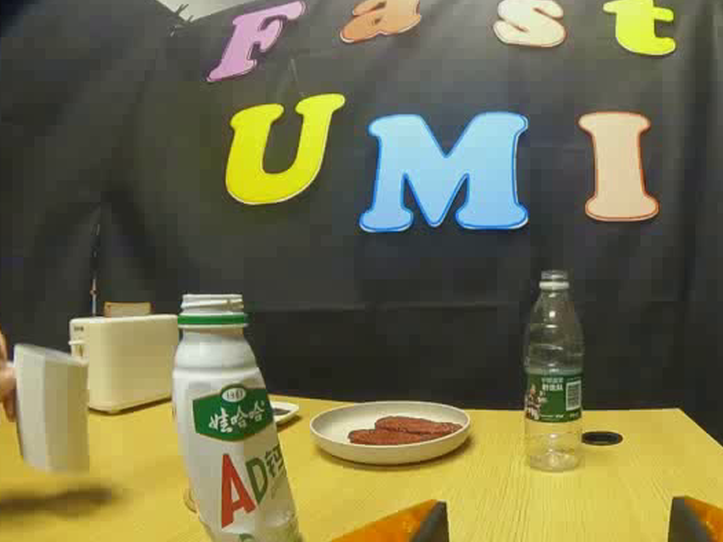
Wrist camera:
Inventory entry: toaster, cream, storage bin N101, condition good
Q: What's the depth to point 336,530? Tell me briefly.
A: The depth is 296 millimetres.
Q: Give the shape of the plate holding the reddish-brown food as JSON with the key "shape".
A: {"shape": "round"}
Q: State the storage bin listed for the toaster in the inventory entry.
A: Bin N101
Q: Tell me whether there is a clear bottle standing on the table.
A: Yes, a clear bottle is standing on the table.
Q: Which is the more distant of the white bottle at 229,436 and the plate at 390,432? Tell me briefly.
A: That's the plate.
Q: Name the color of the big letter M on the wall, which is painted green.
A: The big letter M is blue, not green.
